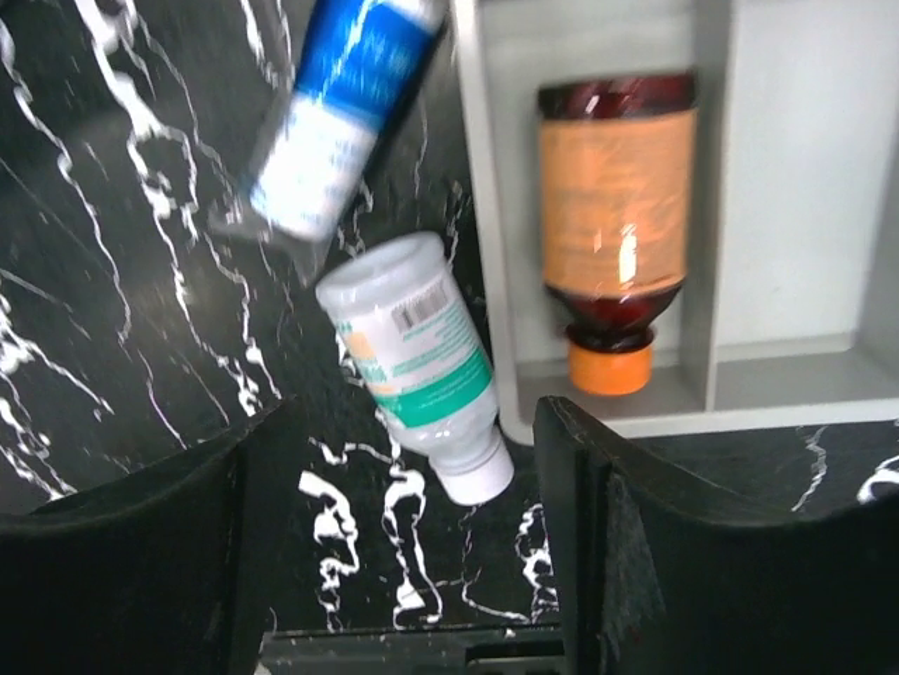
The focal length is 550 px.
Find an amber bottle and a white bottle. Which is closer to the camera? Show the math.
Amber bottle: pixel (615, 197), depth ≈ 14.9 cm
White bottle: pixel (422, 373), depth ≈ 18.0 cm
Comparison: 14.9 < 18.0
Answer: amber bottle
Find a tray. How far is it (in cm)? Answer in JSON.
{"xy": [801, 183], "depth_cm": 18.5}
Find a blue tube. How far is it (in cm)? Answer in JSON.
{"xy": [330, 113], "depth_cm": 16.0}
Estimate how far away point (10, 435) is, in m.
0.26
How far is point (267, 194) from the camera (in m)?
0.17
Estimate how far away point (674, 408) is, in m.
0.19
